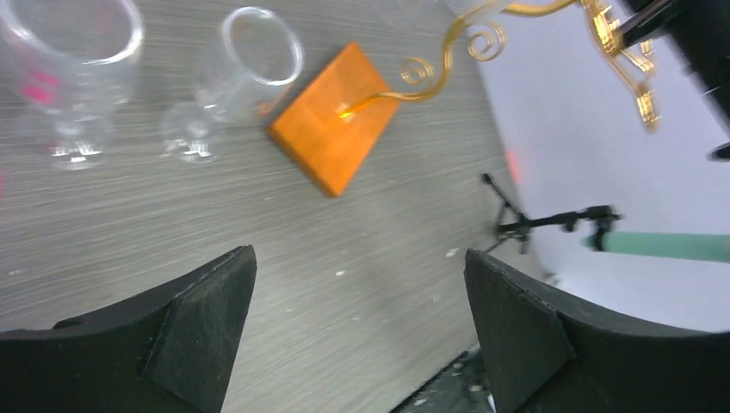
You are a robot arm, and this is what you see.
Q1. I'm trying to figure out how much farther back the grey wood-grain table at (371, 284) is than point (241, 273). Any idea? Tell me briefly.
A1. By about 37.2 cm.

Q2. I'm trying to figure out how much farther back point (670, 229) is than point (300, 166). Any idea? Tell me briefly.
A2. By about 20.3 cm.

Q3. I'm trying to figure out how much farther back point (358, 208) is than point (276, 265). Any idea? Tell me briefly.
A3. By about 9.5 cm.

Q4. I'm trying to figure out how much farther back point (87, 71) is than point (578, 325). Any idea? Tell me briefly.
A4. By about 12.6 cm.

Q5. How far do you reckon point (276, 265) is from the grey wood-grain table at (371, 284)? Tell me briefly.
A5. Estimated: 14.0 cm.

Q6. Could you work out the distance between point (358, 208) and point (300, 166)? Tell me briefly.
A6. ~10.5 cm

